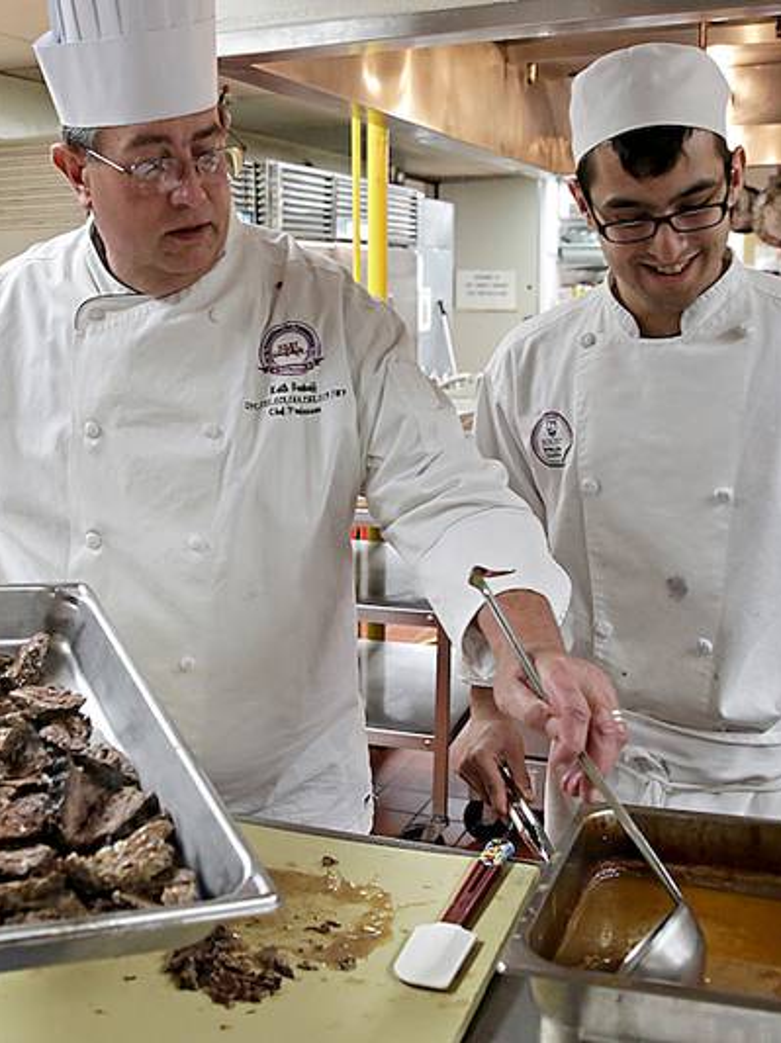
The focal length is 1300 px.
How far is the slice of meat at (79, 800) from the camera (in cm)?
126.2
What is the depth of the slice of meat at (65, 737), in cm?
142.4
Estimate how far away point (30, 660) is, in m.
1.570
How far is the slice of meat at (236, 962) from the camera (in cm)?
127.4
